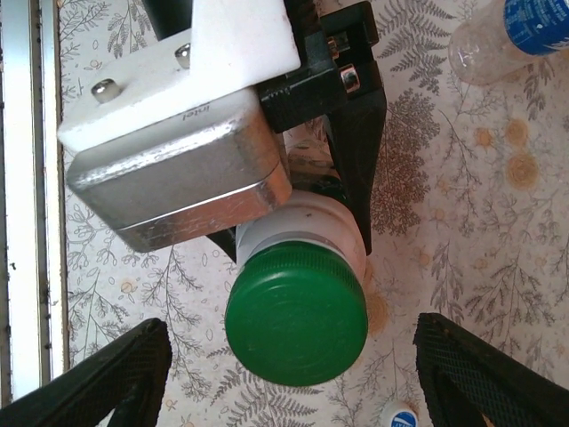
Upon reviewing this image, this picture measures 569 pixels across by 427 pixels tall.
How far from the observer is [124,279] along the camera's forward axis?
0.295 m

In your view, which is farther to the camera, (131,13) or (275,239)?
(131,13)

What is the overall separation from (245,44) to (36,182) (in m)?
0.294

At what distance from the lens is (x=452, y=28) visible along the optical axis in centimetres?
34.5

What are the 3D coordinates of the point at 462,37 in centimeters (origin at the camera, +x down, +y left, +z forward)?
(-16.8, -16.6, 32.1)

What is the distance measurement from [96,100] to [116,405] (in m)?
0.064

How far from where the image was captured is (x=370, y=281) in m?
0.329

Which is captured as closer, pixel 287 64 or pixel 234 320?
pixel 287 64

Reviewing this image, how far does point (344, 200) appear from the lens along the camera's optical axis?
0.440 ft

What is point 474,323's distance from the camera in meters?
0.345

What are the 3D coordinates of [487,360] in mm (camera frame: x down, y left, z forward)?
(27, -38, 64)

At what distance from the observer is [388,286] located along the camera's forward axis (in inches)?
13.05

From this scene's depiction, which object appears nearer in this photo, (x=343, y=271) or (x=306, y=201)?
(x=343, y=271)

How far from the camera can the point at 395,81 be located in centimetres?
33.4

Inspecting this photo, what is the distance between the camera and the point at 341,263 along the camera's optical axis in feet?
0.314

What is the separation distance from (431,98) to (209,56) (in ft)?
1.083

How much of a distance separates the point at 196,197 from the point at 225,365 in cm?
27.4

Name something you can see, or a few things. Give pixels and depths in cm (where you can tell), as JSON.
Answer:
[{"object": "dark green cap", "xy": [296, 312], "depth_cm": 9.0}, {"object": "small blue cap", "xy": [398, 416]}]
